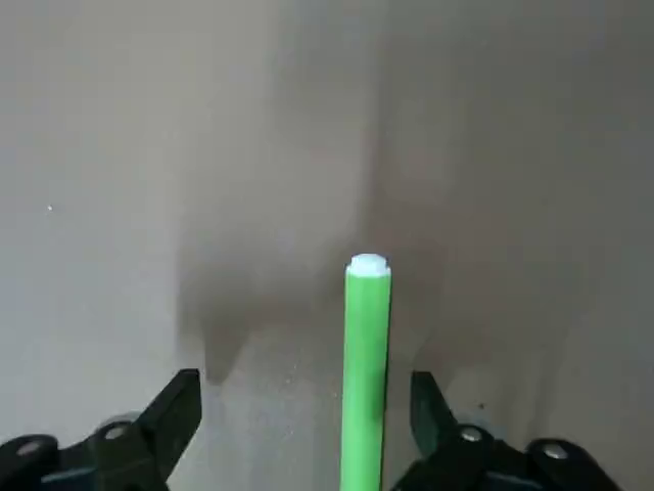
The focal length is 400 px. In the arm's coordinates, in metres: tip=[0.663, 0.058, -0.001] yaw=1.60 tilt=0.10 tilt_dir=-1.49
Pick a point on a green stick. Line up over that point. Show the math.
Green stick: pixel (366, 369)
Going straight down, the gripper lands at: (307, 379)
Error right in the image ≈ 0.023 m
Error up in the image ≈ 0.008 m
Image right, in the arm's axes = (cos(yaw), sin(yaw)) = (cos(1.60), sin(1.60)) = (-0.029, 1.000)
Image up, in the arm's axes = (-sin(yaw), cos(yaw)) = (-1.000, -0.029)
Move = error right × image right + error up × image up = 0.023 × (-0.029, 1.000) + 0.008 × (-1.000, -0.029) = (-0.009, 0.023) m
Target = tip + move = (0.663, 0.058) + (-0.009, 0.023) = (0.654, 0.081) m
Distance to move = √((-0.009)² + 0.023²) = 0.025 m
Lined up before the move (within 0.02 m)? 0.025 ≥ 0.02, so no
